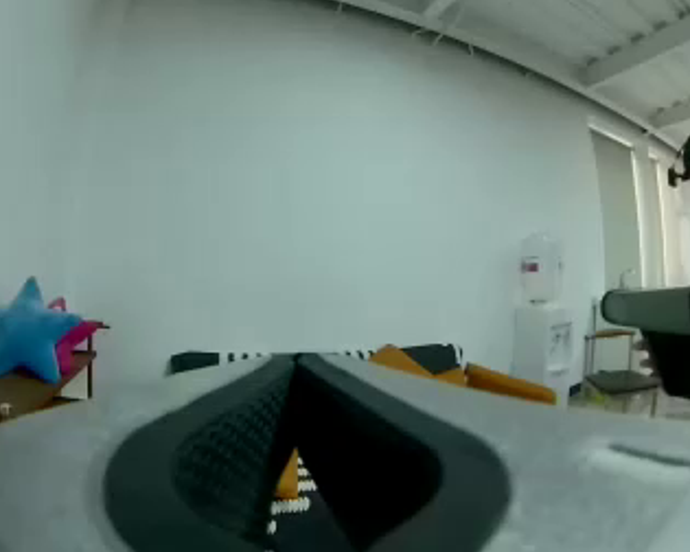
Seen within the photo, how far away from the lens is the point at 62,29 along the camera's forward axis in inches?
31.24

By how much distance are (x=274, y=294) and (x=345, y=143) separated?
2.914ft

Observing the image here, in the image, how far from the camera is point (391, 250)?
182.9 centimetres

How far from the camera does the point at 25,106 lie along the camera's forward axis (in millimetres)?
729

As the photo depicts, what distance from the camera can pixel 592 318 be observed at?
2.68 m

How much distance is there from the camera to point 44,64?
76.6cm

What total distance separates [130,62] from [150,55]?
109 millimetres

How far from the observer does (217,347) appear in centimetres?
149.4

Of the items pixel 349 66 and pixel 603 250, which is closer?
pixel 349 66

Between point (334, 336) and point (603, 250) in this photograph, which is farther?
point (603, 250)

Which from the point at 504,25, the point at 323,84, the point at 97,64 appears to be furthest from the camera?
the point at 504,25

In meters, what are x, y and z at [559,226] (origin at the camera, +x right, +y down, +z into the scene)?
(1.728, -0.325, 2.449)

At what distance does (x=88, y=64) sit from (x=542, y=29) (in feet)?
10.05

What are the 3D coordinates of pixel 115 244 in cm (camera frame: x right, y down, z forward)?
(-102.8, -10.4, 127.4)

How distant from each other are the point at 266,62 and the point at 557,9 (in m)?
2.13

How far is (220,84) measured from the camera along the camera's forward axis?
55.18 inches

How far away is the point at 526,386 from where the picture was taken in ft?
5.36

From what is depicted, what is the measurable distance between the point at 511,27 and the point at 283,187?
214.9 cm

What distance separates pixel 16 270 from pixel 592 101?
4644 mm

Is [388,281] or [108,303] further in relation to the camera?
[388,281]

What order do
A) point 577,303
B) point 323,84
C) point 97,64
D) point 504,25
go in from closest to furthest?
1. point 97,64
2. point 323,84
3. point 504,25
4. point 577,303

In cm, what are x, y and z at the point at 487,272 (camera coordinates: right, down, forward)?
(92.4, 0.0, 212.1)

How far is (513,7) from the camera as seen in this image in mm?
1721
